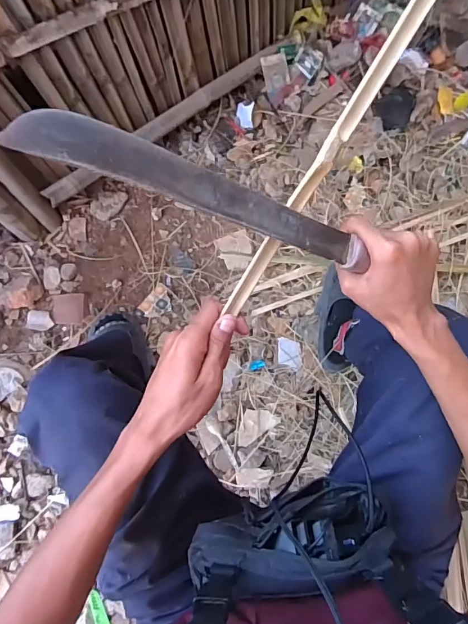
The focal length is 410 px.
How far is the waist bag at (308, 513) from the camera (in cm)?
47.0
